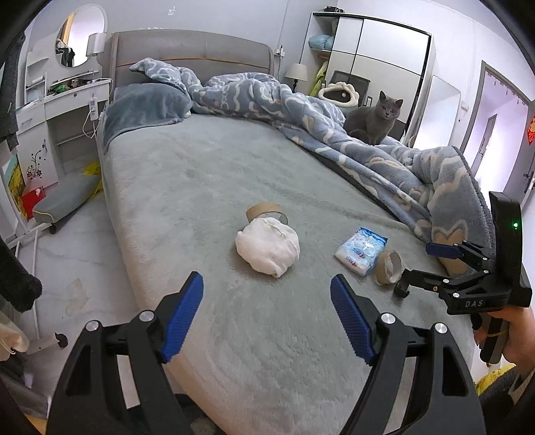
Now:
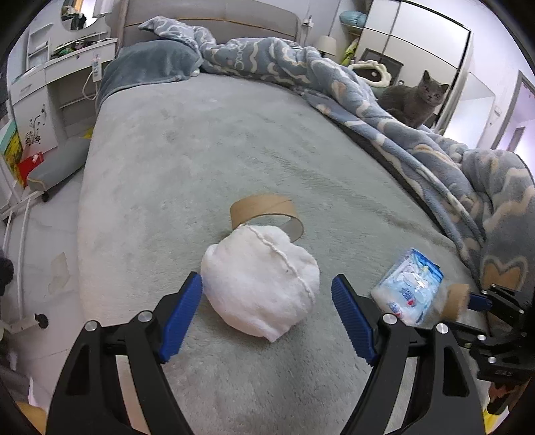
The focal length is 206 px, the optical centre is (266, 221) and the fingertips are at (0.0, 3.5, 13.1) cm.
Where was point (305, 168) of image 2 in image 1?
[286, 188]
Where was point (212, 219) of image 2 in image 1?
[235, 220]
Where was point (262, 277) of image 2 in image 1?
[269, 239]
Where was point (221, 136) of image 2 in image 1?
[227, 171]
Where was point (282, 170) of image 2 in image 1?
[271, 191]
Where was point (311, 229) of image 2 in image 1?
[293, 223]
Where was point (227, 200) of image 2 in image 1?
[241, 210]
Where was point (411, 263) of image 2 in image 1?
[359, 234]
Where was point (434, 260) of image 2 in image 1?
[385, 235]
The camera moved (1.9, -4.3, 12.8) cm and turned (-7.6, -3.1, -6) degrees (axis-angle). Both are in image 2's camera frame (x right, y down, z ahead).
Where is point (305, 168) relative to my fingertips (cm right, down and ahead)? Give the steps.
Same point in image 1: (286, 188)
Lens distortion: small
Without the rotation = (286, 188) rotated by (7.6, 3.1, 6) degrees = (303, 162)
Disparity in y = 162 - 168 = -6 px, too small to triangulate
Estimated depth ~ 27.3 cm
Right of the camera ~ 5.5 cm
Down from the camera ~ -7.4 cm
Offset = (right, down, depth) - fingertips = (5.5, -7.4, 27.3) - (0.0, 3.5, 13.1) = (5.5, -10.9, 14.2) cm
Is that point where the fingertips would close? no
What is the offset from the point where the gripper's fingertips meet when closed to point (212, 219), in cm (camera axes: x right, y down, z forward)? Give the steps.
Same point in image 1: (235, 220)
Lens distortion: small
Without the rotation = (235, 220) rotated by (7.6, 3.1, 6) degrees = (248, 190)
Disparity in x = 248 - 212 = 36 px
Pixels from centre = 248 - 266 = -18 px
Depth = (focal length * move right - pixels from centre * move ahead) / disparity = (206 * 1.9 - (-18) * 12.8) / 36 = (391.4 - (-230.4)) / 36 = 621.8 / 36 = 17.3 cm
Right of the camera = (x - centre x) * depth / focal length = (212 - 266) * 17.3 / 206 = -4.5 cm
Down from the camera = (y - centre y) * depth / focal length = (219 - 221) * 17.3 / 206 = -0.2 cm
Offset = (right, down, depth) - fingertips = (-4.5, -0.2, 17.3) - (0.0, 3.5, 13.1) = (-4.5, -3.7, 4.2) cm
Is that point where the fingertips would close? no
